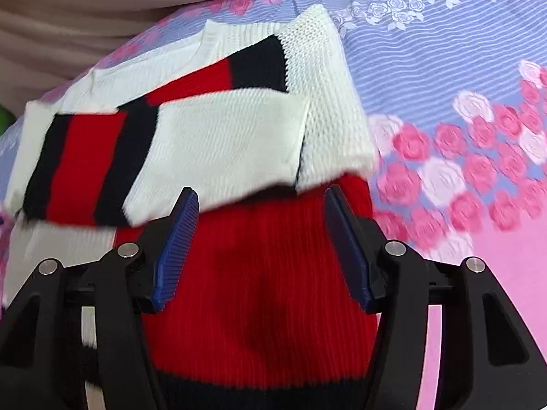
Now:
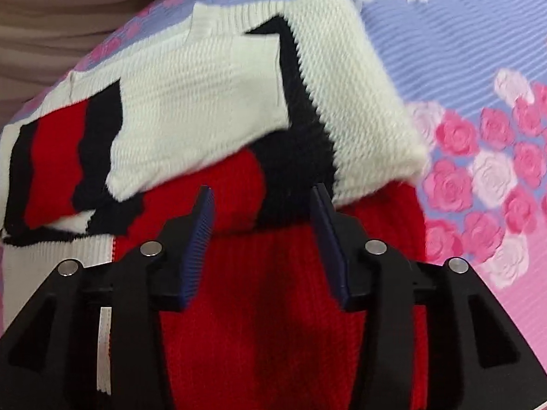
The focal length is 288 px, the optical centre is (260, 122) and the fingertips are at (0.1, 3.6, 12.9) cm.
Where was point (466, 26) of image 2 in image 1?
[439, 51]
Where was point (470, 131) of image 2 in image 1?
[424, 141]
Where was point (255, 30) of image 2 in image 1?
[254, 46]
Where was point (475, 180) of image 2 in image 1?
[424, 181]
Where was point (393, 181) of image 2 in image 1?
[346, 173]
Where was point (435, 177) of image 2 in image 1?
[388, 176]
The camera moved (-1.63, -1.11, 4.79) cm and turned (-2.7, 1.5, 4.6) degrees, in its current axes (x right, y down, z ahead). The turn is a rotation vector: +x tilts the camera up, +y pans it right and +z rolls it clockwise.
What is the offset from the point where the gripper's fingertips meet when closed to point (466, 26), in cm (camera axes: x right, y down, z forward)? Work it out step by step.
Match in image 1: (439, 51)
Lens distortion: too large to triangulate
Depth ≈ 18.9 cm
Right of the camera ≈ 17.7 cm
Down from the camera ≈ -8.3 cm
From the fingertips = (right, down, depth) - fingertips = (17.7, -8.3, 18.9) - (0.1, 3.6, 12.9) = (17.6, -11.9, 6.0) cm
Would closing now pinch that exact spot? no
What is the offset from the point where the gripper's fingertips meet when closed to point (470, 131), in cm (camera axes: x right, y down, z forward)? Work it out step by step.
Match in image 1: (424, 141)
Lens distortion: too large to triangulate
Depth ≈ 15.5 cm
Right of the camera ≈ 14.1 cm
Down from the camera ≈ 0.6 cm
From the fingertips = (right, down, depth) - fingertips = (14.1, 0.6, 15.5) - (0.1, 3.6, 12.9) = (14.0, -3.0, 2.6) cm
Would closing now pinch that exact spot? no
